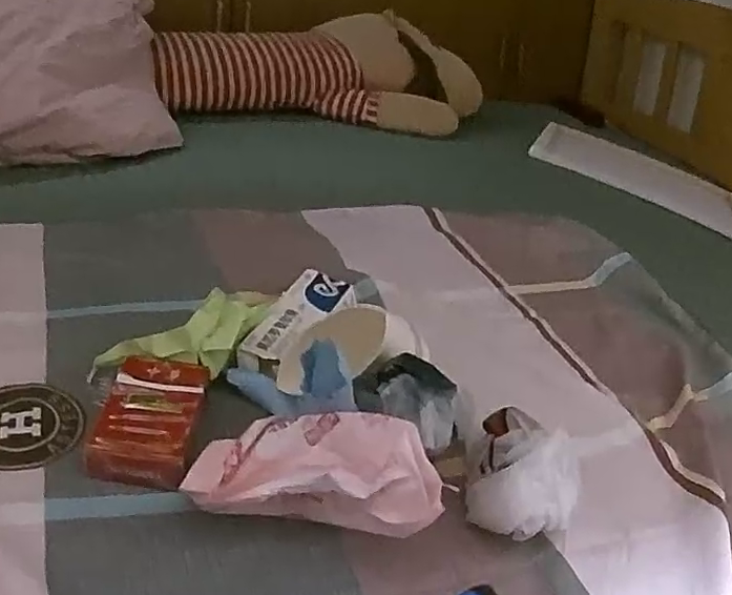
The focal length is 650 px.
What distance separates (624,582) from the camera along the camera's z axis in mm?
335

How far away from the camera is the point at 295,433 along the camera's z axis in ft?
1.069

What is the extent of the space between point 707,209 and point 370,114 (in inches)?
27.84

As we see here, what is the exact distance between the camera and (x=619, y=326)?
0.625 metres

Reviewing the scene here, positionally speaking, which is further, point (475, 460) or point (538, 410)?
point (538, 410)

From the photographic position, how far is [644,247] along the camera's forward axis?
881 millimetres

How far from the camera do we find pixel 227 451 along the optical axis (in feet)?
1.102

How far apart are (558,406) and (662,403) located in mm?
118

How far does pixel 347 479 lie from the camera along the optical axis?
0.979ft

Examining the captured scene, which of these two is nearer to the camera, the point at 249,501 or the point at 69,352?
the point at 249,501

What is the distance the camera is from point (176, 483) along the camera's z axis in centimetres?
33.1

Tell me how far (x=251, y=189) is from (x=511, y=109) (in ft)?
3.429

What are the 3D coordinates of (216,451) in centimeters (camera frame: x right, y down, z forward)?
(-8.1, 8.4, 34.0)

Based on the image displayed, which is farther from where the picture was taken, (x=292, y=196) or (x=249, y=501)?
(x=292, y=196)

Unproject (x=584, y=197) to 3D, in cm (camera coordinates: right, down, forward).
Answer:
(36.6, -17.2, 102.2)

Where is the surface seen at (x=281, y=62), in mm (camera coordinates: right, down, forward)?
(-127, -421, 1102)

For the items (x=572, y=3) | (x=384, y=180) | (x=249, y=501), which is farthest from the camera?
(x=572, y=3)

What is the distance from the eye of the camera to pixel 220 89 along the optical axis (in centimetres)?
104.8

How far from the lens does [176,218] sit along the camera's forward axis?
0.654 m

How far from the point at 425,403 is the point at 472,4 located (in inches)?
59.24

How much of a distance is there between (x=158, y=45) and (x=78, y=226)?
21.37 inches

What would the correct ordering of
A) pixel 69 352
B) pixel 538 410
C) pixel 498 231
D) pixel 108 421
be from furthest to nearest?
pixel 498 231, pixel 538 410, pixel 69 352, pixel 108 421

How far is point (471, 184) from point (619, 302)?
0.329m
